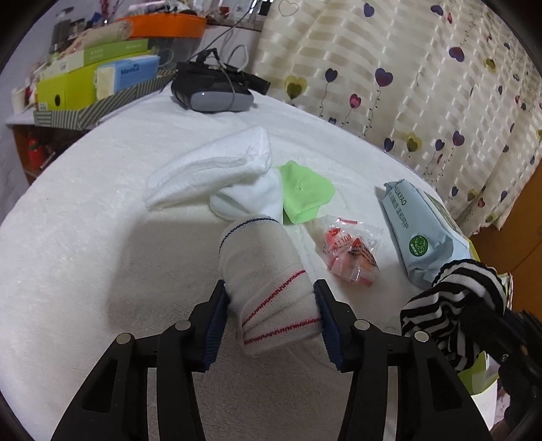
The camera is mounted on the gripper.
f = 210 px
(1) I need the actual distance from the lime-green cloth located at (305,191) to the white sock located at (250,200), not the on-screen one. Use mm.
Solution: around 70 millimetres
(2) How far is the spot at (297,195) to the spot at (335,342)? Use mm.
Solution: around 131 millimetres
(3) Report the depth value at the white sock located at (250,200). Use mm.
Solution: around 135 millimetres
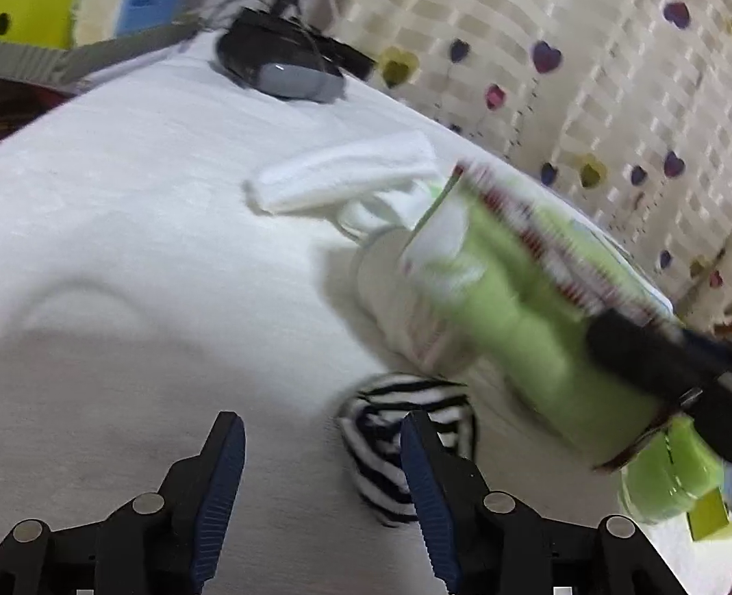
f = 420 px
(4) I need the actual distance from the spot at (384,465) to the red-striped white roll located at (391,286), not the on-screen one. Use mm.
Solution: around 78 millimetres
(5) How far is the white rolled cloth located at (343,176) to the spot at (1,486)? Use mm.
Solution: around 203 millimetres
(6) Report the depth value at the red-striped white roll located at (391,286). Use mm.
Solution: around 186 millimetres
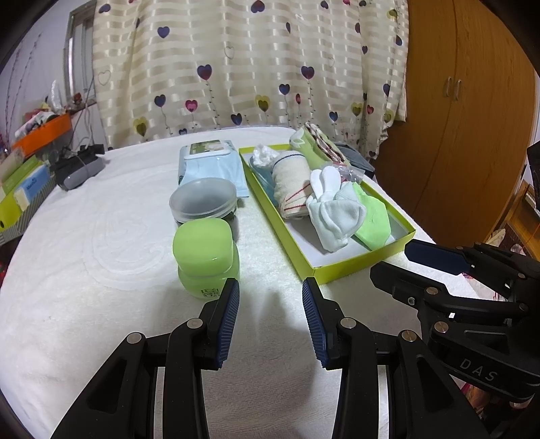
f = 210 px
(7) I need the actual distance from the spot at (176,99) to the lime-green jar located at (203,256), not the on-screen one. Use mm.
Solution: around 702 millimetres
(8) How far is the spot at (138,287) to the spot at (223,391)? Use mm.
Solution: around 131 millimetres
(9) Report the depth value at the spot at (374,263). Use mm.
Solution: around 207 millimetres
